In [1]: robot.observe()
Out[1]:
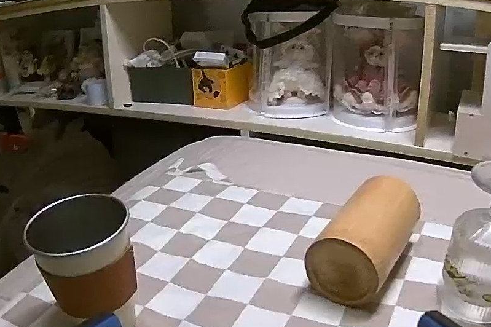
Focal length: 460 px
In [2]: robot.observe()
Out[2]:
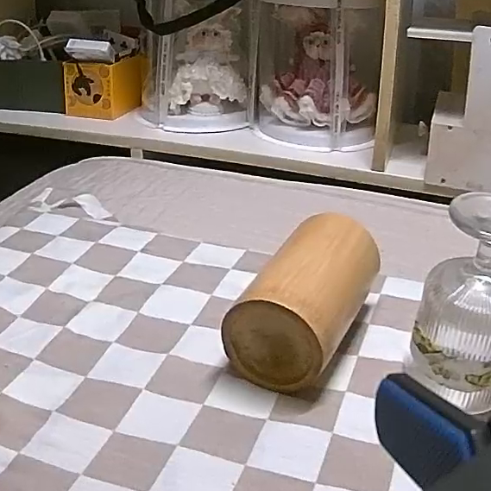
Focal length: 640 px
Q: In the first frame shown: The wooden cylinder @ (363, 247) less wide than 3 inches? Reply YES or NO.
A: YES
